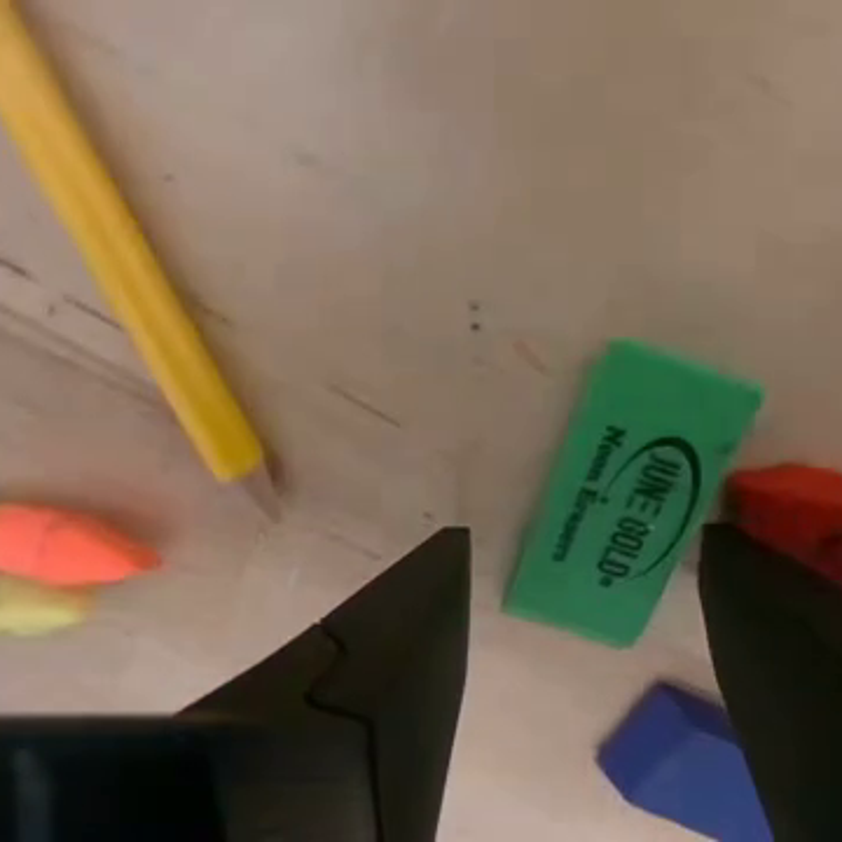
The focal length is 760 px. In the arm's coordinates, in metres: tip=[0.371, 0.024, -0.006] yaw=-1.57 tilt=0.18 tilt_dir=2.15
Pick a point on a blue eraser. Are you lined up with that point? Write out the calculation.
Blue eraser: pixel (674, 763)
Spot straight below the gripper: (598, 552)
Gap right in the picture ≈ 0.013 m
Gap up in the picture ≈ -0.033 m
Picture right, in the arm's axes = (cos(yaw), sin(yaw)) = (cos(-1.57), sin(-1.57)) = (0.001, -1.000)
Picture up, in the arm's axes = (-sin(yaw), cos(yaw)) = (1.000, 0.001)
Move = gap right × picture right + gap up × picture up = 0.013 × (0.001, -1.000) + (-0.033) × (1.000, 0.001) = (-0.033, -0.013) m
Goal = tip + move = (0.371, 0.024) + (-0.033, -0.013) = (0.338, 0.011) m
Length of the move = √((-0.033)² + (-0.013)²) = 0.035 m
Lined up (within 0.02 m)? 0.035 ≥ 0.02, so no
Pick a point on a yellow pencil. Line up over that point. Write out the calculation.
Yellow pencil: pixel (211, 424)
Spot straight below the gripper: (598, 552)
Gap right in the picture ≈ -0.050 m
Gap up in the picture ≈ 0.022 m
Picture right, in the arm's axes = (cos(yaw), sin(yaw)) = (cos(-1.57), sin(-1.57)) = (0.001, -1.000)
Picture up, in the arm's axes = (-sin(yaw), cos(yaw)) = (1.000, 0.001)
Move = gap right × picture right + gap up × picture up = -0.050 × (0.001, -1.000) + 0.022 × (1.000, 0.001) = (0.022, 0.050) m
Goal = tip + move = (0.371, 0.024) + (0.022, 0.050) = (0.393, 0.074) m
Length of the move = √(0.022² + 0.050²) = 0.055 m
Lined up to begin with (within 0.02 m)? 0.055 ≥ 0.02, so no
